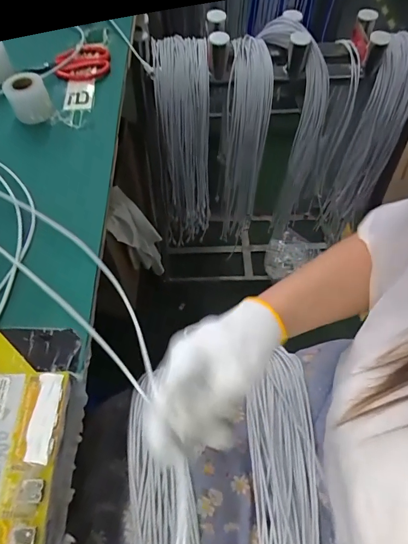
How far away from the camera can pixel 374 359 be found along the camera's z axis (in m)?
0.284

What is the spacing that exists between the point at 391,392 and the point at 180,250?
99.0 cm

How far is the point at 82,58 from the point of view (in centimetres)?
52.0

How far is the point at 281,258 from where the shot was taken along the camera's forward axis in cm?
116.6

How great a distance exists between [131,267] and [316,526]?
723 millimetres

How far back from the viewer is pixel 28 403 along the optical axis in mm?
276

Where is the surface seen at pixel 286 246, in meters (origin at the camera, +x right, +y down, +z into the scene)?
(0.263, -0.082, 1.174)

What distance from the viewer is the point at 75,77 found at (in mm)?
508

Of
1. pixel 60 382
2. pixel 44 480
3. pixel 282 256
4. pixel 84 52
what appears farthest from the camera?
pixel 282 256

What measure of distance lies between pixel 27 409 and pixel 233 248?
988 mm

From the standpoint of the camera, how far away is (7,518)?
0.240m

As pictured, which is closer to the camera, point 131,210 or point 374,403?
point 374,403

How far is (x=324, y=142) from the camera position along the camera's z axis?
0.937m

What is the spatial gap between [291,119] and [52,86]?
968 mm

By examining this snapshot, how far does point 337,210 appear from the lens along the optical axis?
912mm

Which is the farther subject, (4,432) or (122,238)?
(122,238)

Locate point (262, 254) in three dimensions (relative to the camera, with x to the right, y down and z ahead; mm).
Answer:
(193, -58, 1212)

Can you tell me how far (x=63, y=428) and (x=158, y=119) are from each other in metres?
0.597

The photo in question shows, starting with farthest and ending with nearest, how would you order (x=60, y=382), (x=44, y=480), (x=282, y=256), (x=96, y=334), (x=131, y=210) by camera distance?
1. (x=282, y=256)
2. (x=131, y=210)
3. (x=96, y=334)
4. (x=60, y=382)
5. (x=44, y=480)

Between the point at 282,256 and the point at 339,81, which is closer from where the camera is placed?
the point at 339,81

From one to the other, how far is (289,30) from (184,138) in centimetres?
25.8

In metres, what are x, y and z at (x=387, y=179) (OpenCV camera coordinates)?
(0.411, -0.208, 0.830)

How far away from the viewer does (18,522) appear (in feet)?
0.782
